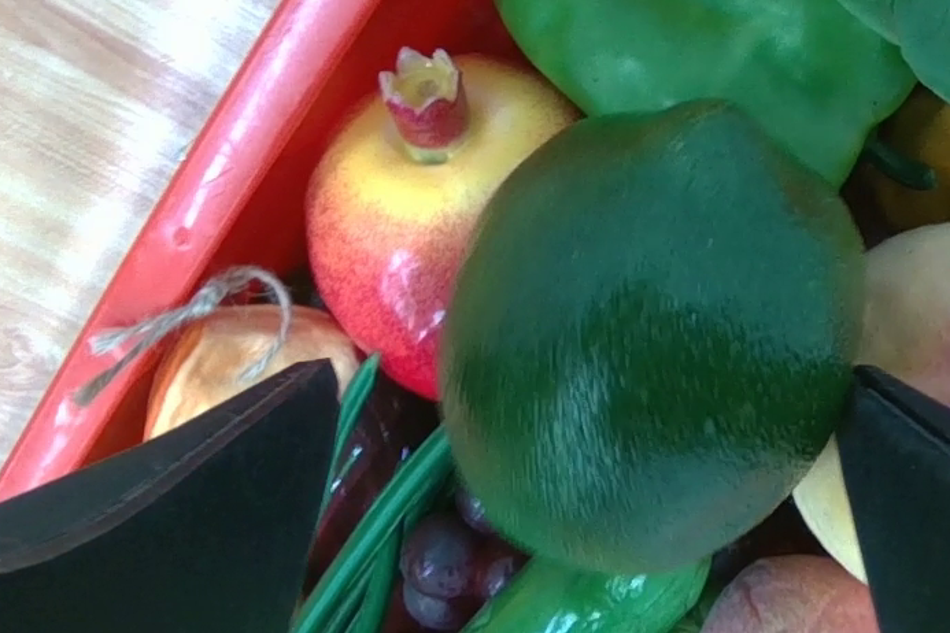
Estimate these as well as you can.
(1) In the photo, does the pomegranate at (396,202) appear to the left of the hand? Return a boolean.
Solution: True
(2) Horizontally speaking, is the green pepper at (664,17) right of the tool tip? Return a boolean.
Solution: True
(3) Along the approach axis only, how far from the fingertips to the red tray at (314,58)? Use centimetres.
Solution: Around 4.6cm forward.
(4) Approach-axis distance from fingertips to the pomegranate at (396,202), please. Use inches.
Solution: 1.6in ahead.
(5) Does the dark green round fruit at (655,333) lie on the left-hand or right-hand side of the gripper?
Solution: Looks like right.
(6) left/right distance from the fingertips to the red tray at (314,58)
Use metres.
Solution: Roughly 0.046m to the left for the red tray at (314,58).
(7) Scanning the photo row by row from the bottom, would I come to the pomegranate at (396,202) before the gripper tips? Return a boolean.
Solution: False.
